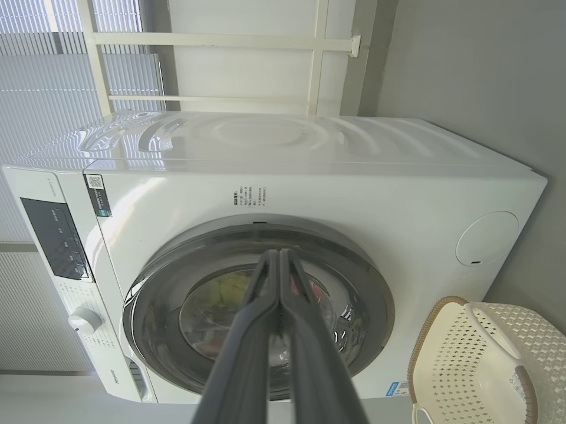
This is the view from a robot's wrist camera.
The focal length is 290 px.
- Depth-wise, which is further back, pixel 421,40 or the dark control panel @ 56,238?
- pixel 421,40
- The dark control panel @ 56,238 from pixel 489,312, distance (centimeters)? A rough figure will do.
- 62 cm
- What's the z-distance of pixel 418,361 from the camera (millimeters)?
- 536 mm
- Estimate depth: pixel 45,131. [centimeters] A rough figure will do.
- 107 cm
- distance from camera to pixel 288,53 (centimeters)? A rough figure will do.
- 100 cm
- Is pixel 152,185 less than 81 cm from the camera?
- yes
